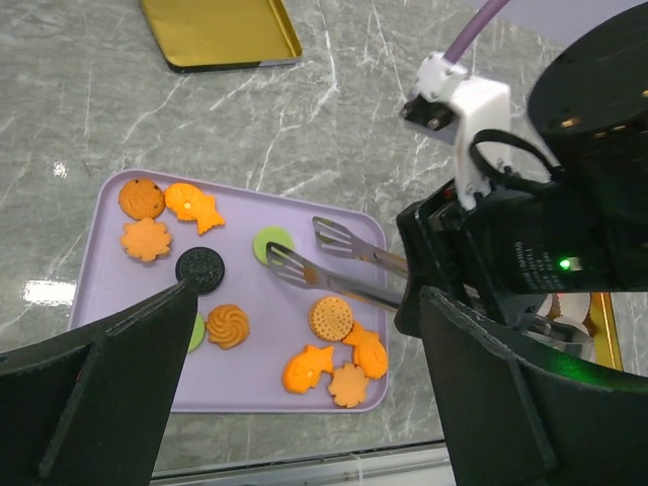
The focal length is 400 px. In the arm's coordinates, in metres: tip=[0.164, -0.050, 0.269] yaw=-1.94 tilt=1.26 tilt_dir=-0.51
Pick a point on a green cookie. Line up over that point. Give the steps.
Green cookie: at (273, 233)
Spot straight below the gripper: (206, 349)
Offset right in the image ~ 0.056 m
Offset up in the image ~ 0.125 m
Image right, in the arm's axes = (cos(yaw), sin(yaw)) = (cos(-1.94), sin(-1.94)) = (-0.361, -0.933)
Image up, in the arm's axes = (-sin(yaw), cos(yaw)) = (0.933, -0.361)
Move = offset right * image right + offset up * image up = 0.056 * (-0.361, -0.933) + 0.125 * (0.933, -0.361) = (0.096, -0.097) m
New position = tip + move = (0.164, -0.050) + (0.096, -0.097) = (0.260, -0.147) m
Distance to move = sqrt(0.096**2 + (-0.097)**2) = 0.136 m
Lined up already (within 0.02 m)? 0.136 >= 0.02, so no
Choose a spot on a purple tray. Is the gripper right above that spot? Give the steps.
Purple tray: at (237, 380)
Spot straight below the gripper: (206, 349)
Offset right in the image ~ 0.032 m
Offset up in the image ~ -0.026 m
Image right, in the arm's axes = (cos(yaw), sin(yaw)) = (cos(-1.94), sin(-1.94)) = (-0.361, -0.933)
Image up, in the arm's axes = (-sin(yaw), cos(yaw)) = (0.933, -0.361)
Move = offset right * image right + offset up * image up = 0.032 * (-0.361, -0.933) + (-0.026) * (0.933, -0.361) = (-0.036, -0.020) m
New position = tip + move = (0.164, -0.050) + (-0.036, -0.020) = (0.128, -0.070) m
Distance to move = sqrt((-0.036)**2 + (-0.020)**2) = 0.041 m
Lined up (within 0.02 m)? 0.041 >= 0.02, so no
